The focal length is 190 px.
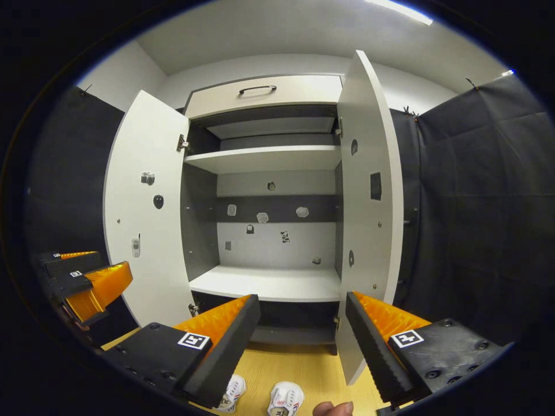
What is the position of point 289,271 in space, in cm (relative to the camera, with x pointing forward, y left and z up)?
(67.6, -4.1, -27.6)

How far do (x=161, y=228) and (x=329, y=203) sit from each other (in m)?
0.600

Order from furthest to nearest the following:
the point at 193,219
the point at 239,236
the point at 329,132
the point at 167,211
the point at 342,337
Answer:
the point at 239,236, the point at 329,132, the point at 193,219, the point at 167,211, the point at 342,337

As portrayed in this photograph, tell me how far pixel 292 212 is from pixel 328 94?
20.14 inches

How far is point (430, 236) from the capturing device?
79.2 cm

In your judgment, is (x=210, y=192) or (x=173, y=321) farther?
(x=210, y=192)

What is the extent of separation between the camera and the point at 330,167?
2.179ft

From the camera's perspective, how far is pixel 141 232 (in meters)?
0.341

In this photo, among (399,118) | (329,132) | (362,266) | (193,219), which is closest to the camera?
(362,266)

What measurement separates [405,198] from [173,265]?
46.67 inches

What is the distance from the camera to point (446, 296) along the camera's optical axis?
55.3 cm

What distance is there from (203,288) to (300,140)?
721mm

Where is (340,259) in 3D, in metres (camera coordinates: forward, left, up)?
(0.557, -0.201, -0.190)

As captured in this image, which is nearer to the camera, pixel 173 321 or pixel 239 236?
pixel 173 321

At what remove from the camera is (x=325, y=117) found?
1.746ft

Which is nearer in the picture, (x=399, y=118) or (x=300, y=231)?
(x=300, y=231)

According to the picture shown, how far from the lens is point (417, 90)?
36.85 inches

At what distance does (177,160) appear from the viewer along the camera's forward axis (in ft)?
1.564

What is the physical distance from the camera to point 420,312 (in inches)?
27.93

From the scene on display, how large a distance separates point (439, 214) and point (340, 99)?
0.889 m

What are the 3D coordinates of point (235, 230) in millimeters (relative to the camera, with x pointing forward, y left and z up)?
(776, 181, -107)

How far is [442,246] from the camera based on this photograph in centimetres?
68.6

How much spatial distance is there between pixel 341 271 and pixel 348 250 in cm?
19.5
